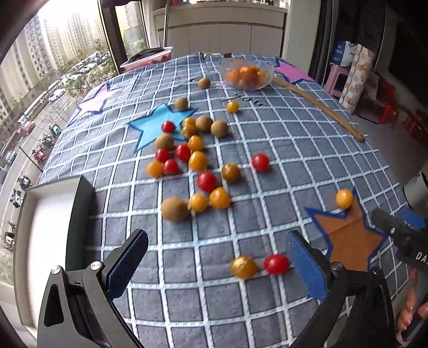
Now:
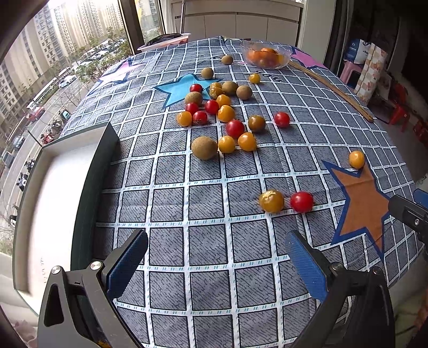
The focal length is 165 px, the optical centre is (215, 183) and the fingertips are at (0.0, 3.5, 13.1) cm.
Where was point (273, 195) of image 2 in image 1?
[244, 265]
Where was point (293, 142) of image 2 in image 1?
[272, 189]
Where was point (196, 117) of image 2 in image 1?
[166, 169]
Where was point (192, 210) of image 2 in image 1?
[167, 274]
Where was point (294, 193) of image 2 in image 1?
[270, 254]
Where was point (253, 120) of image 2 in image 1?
[227, 169]
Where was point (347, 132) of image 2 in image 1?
[335, 163]
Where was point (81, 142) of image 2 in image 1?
[61, 189]
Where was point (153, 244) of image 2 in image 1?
[136, 302]
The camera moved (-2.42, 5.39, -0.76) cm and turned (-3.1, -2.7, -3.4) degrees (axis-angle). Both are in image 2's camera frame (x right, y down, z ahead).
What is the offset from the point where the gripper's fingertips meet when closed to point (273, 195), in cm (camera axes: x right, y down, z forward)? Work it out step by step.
Same point in image 1: (244, 265)
Lens distortion: too large to triangulate
Estimated depth ≈ 13.9 cm
Right of the camera ≈ 5.1 cm
Down from the camera ≈ 1.1 cm
From the fingertips = (right, down, depth) − fingertips = (5.1, 1.1, 13.9) − (0.0, 3.5, 13.1) = (5.1, -2.4, 0.8) cm
Would the fingertips close on that exact spot? no
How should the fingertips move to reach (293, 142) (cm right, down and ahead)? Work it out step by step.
Same point in image 1: (272, 189)
Lens distortion: too large to triangulate
Estimated depth ≈ 19.2 cm
Right of the camera ≈ 10.0 cm
Down from the camera ≈ -5.3 cm
From the fingertips = (right, down, depth) − fingertips = (10.0, -5.3, 19.2) − (0.0, 3.5, 13.1) = (10.0, -8.8, 6.1) cm
Would the fingertips close on that exact spot? no
